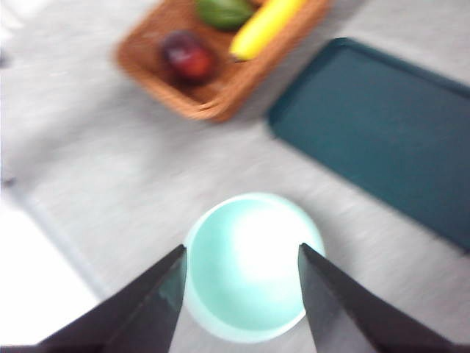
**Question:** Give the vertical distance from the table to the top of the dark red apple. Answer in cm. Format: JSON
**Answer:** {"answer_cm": 6.8}

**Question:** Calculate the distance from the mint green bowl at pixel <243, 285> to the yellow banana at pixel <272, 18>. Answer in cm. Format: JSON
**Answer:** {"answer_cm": 30.6}

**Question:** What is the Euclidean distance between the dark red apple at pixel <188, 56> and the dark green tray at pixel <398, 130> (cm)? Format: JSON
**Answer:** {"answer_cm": 25.0}

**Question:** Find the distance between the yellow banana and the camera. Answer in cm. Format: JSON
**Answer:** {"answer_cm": 39.6}

